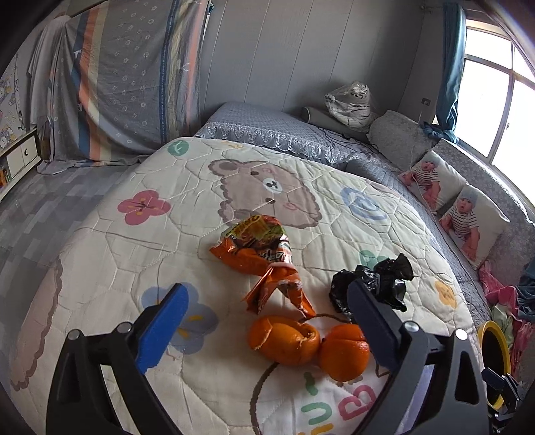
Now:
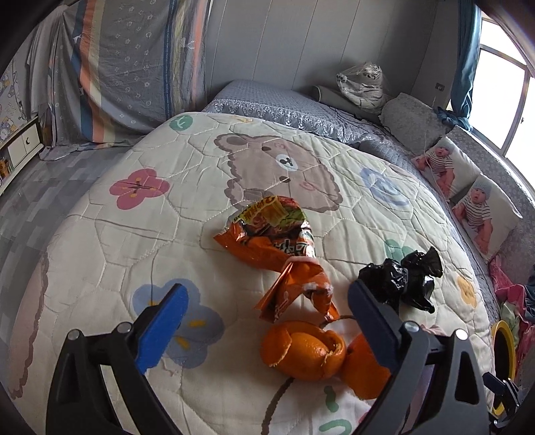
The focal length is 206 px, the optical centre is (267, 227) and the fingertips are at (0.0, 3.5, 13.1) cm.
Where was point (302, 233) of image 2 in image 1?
[281, 244]
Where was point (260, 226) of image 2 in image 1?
[247, 239]
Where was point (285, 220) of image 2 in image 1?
[267, 234]
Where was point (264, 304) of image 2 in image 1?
[249, 298]
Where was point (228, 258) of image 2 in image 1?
[221, 266]
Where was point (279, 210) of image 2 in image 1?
[263, 226]
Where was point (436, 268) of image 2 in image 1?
[407, 272]
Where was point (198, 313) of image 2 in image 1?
[196, 310]
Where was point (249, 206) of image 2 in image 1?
[238, 224]
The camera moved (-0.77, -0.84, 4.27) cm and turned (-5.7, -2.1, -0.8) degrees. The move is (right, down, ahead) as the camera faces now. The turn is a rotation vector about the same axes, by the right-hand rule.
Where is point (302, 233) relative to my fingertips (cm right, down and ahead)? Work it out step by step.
In image 1: (281, 244)
Lens distortion: small
Without the rotation = (281, 244) rotated by (5.7, 2.1, 0.8) degrees = (288, 224)
Disparity in x = 288 - 302 = -14 px
Pixels from centre = 288 - 267 = 21 px
Depth = (focal length · move right - pixels from centre · move ahead) / disparity = (206 · (-0.77) - 21 · 4.27) / (-14) = (-158.62 - 89.67) / (-14) = -248.29 / (-14) = 17.7 cm
Right of the camera = (x - centre x) · depth / focal length = (302 - 267) · 17.7 / 206 = 3.0 cm
Down from the camera = (y - centre y) · depth / focal length = (233 - 227) · 17.7 / 206 = 0.5 cm
Offset = (right, down, depth) - fingertips = (3.0, 0.5, 17.7) - (0.0, 3.5, 13.1) = (3.0, -3.0, 4.6) cm
Between the fingers? no
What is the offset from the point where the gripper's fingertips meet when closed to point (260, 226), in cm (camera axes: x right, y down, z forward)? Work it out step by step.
In image 1: (247, 239)
Lens distortion: small
Without the rotation = (247, 239) rotated by (5.7, 2.1, 0.8) degrees = (255, 218)
Disparity in y = 218 - 226 = -8 px, too small to triangulate
Depth ≈ 19.0 cm
Right of the camera = (x - centre x) · depth / focal length = (260 - 267) · 19.0 / 206 = -0.6 cm
Down from the camera = (y - centre y) · depth / focal length = (226 - 227) · 19.0 / 206 = -0.1 cm
Offset = (right, down, depth) - fingertips = (-0.6, -0.1, 19.0) - (0.0, 3.5, 13.1) = (-0.6, -3.6, 5.9) cm
Between the fingers? no
